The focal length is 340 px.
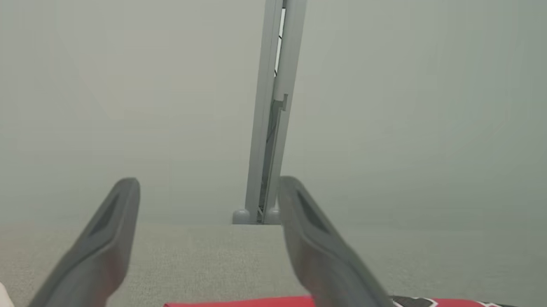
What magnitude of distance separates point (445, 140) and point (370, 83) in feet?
0.711

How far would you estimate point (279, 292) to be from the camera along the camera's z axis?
34.6 cm

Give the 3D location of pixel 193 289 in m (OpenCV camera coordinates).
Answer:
(-0.079, 0.136, 0.331)

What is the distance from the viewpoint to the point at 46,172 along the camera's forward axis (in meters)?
0.657

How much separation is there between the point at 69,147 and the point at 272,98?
1.420 feet

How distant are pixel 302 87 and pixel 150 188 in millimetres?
385

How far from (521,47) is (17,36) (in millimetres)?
973

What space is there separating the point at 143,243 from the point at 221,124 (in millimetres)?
348

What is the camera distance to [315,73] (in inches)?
28.00

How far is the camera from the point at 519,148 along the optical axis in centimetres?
83.0

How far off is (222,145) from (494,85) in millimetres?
568

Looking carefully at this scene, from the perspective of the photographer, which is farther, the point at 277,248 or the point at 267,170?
the point at 267,170

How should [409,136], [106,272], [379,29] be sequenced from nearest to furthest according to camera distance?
[106,272], [379,29], [409,136]

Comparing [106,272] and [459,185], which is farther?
[459,185]

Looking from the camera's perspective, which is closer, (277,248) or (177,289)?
(177,289)

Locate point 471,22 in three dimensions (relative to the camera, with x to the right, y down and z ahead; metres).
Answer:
(0.375, -0.252, 0.721)

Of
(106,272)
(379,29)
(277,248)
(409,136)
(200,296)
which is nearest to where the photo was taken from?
(106,272)

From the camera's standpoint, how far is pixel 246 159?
0.734 metres

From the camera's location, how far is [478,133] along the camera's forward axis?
0.804 metres

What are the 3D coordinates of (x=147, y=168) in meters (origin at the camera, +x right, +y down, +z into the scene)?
(-0.266, 0.031, 0.697)

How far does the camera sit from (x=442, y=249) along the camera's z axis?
488mm

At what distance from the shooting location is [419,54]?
2.388 ft

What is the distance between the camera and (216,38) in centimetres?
63.9
